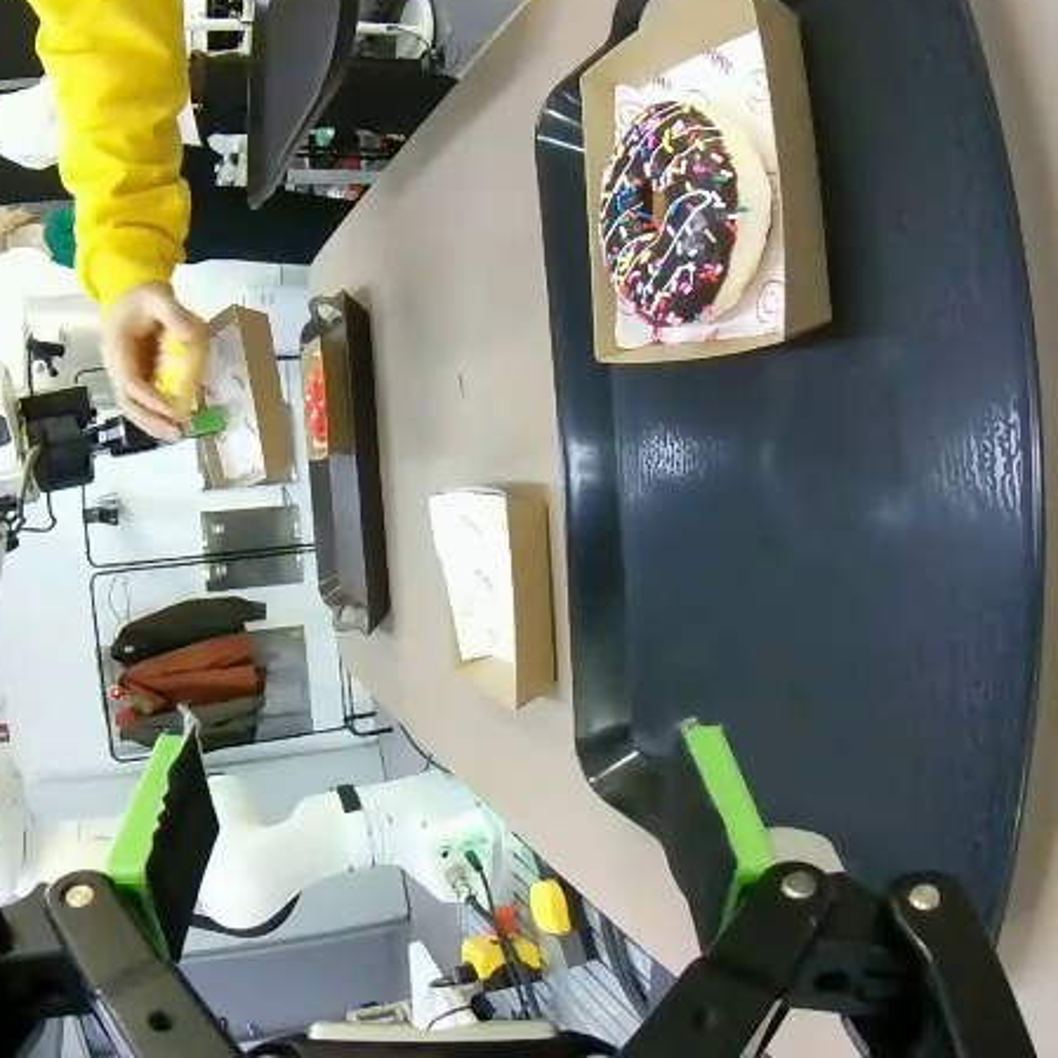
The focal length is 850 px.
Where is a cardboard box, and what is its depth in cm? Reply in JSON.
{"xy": [514, 514], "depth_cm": 54.3}
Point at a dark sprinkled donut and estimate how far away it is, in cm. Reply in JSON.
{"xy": [670, 203], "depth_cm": 30.7}
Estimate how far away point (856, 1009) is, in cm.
8.1
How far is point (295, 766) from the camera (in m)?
4.326
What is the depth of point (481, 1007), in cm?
102.5
